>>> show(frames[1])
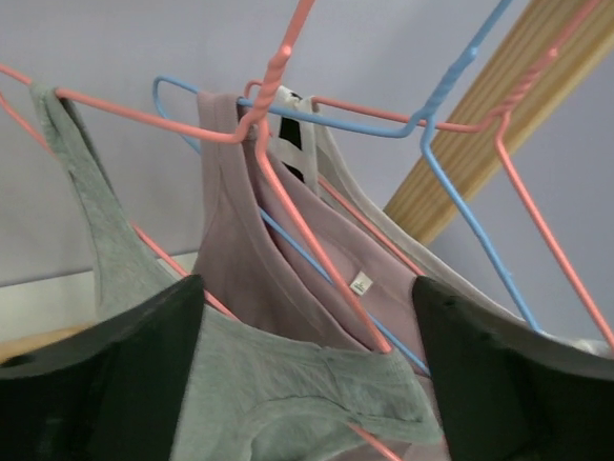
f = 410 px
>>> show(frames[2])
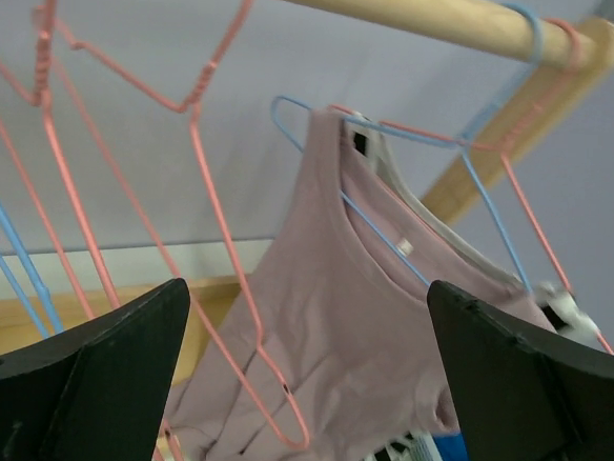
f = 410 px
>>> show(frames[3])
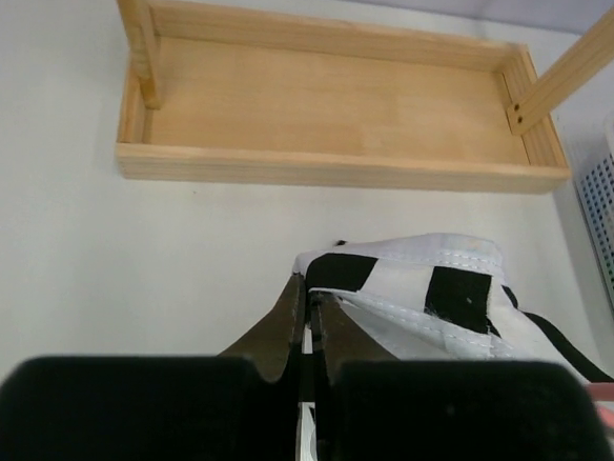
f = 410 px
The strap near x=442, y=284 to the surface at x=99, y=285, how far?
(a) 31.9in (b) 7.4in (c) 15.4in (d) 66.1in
c

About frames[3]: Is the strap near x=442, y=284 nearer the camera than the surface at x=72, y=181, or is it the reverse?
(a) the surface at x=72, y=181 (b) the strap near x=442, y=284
b

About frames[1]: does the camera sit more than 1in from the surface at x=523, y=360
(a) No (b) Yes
b

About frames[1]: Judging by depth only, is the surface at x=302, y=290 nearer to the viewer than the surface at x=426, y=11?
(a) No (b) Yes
b

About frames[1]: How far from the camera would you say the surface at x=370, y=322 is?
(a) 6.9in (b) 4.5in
a

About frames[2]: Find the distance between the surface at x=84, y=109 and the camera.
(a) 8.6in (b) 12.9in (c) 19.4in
c

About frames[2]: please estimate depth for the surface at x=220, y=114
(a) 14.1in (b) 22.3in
b

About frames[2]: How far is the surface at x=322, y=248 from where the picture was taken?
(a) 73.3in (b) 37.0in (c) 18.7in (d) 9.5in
c

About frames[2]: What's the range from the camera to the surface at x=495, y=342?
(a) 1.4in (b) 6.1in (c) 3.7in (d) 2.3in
c

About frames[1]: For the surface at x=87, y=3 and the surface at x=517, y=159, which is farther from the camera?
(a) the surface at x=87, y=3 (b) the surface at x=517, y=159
b

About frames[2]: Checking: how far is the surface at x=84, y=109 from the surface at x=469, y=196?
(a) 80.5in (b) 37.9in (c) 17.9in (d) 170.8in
c

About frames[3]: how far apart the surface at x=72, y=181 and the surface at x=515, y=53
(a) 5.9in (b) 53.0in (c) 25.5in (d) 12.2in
c

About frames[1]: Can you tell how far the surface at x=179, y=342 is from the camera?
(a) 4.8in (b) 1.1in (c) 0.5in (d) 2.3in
a

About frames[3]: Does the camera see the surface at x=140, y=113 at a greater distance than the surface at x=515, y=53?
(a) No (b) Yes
a

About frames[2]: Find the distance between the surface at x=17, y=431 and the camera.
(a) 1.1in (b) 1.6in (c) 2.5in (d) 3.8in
c

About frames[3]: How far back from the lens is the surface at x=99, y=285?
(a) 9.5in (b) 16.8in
b

